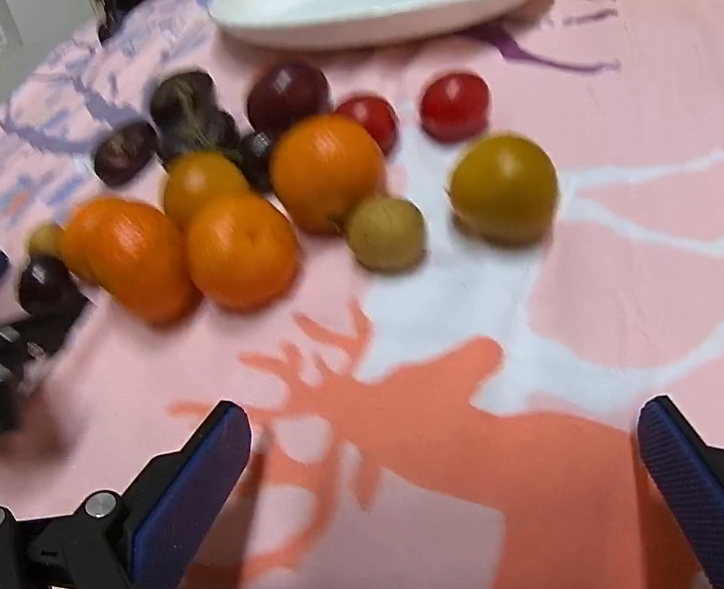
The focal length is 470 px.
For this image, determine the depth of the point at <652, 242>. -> Somewhere near 14.2 centimeters.
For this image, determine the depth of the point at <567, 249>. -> Somewhere near 14.9 centimeters.
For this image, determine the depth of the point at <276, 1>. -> Somewhere near 32.7 centimeters.
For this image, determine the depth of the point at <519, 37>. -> Somewhere near 23.9 centimeters.
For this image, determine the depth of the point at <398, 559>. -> Somewhere near 10.6 centimeters.
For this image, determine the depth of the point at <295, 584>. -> Somewhere near 10.7 centimeters.
